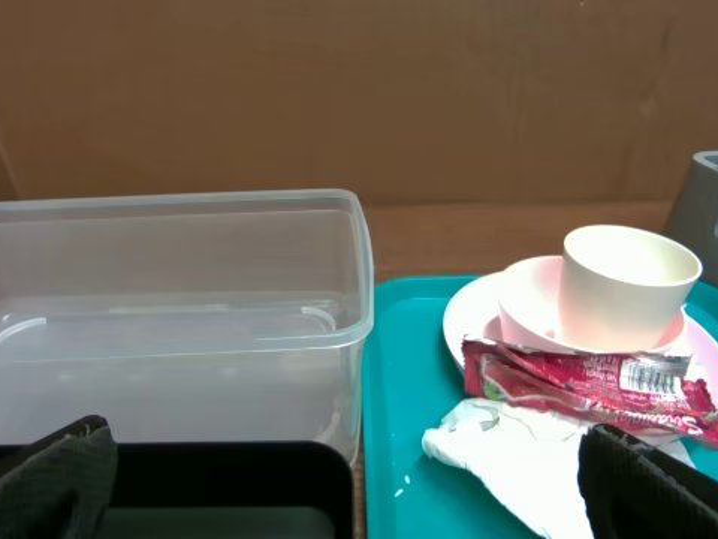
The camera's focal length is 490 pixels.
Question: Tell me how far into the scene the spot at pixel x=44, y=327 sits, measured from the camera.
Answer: 0.396 m

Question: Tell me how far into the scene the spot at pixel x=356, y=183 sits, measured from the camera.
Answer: 0.595 m

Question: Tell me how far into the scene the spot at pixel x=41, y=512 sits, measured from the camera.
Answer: 0.073 m

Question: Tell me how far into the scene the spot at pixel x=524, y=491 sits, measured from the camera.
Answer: 0.233 m

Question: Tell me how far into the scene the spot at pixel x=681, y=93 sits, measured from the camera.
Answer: 0.546 m

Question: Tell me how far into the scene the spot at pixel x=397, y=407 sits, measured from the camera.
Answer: 0.319 m

